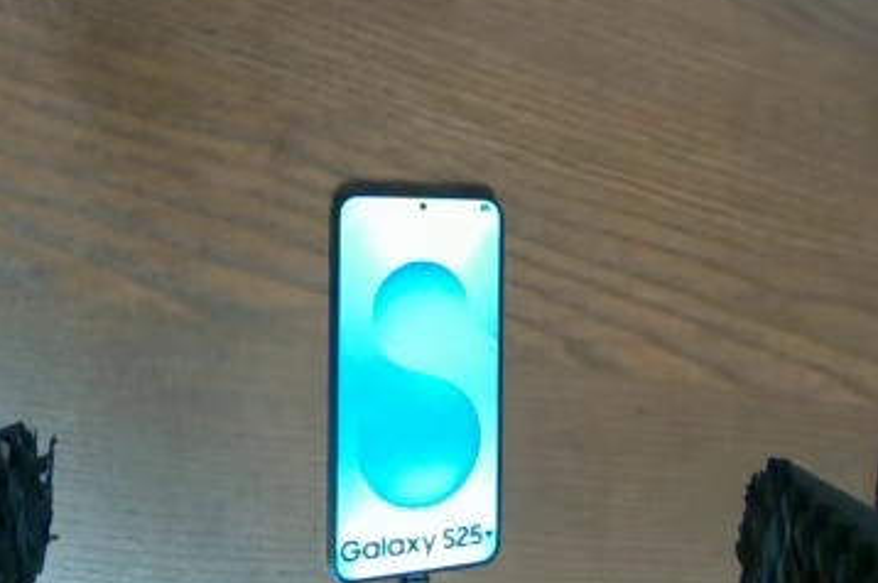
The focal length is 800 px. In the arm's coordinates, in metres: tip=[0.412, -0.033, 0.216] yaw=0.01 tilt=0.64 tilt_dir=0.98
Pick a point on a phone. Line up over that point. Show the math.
Phone: at (418, 231)
Going straight down, the gripper lands at: (161, 349)
Error right in the picture ~ 0.100 m
Error up in the picture ~ 0.047 m
Picture right, in the arm's axes = (cos(yaw), sin(yaw)) = (cos(0.01), sin(0.01)) = (1.000, 0.010)
Picture up, in the arm's axes = (-sin(yaw), cos(yaw)) = (-0.010, 1.000)
Move = error right * picture right + error up * picture up = 0.100 * (1.000, 0.010) + 0.047 * (-0.010, 1.000) = (0.100, 0.048) m
Target = tip + move = (0.412, -0.033) + (0.100, 0.048) = (0.512, 0.015) m
Length of the move = sqrt(0.100**2 + 0.048**2) = 0.111 m
Already lined up (within 0.02 m)? 0.111 >= 0.02, so no
